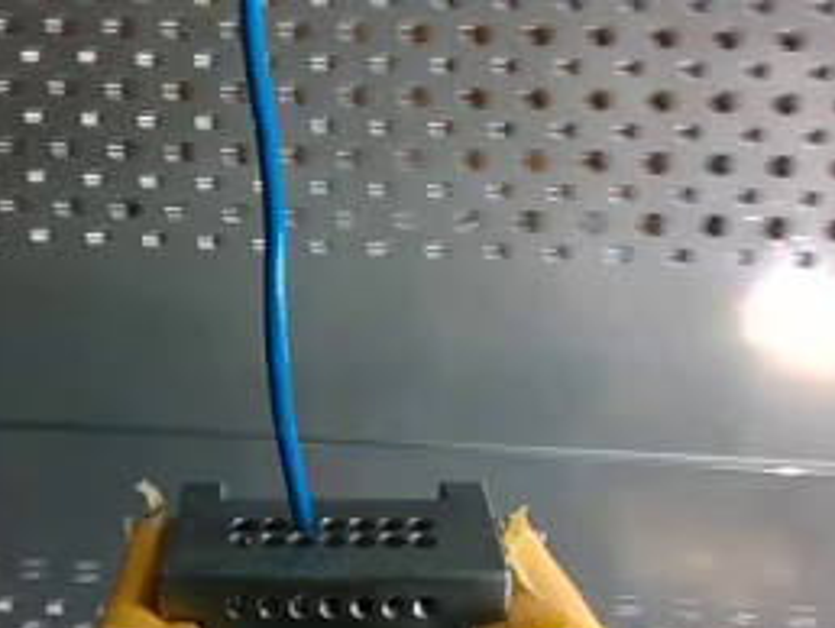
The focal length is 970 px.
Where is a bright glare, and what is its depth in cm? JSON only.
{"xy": [807, 322], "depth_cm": 32.9}
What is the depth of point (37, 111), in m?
0.341
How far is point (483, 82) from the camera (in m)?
0.325
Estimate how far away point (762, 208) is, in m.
0.324
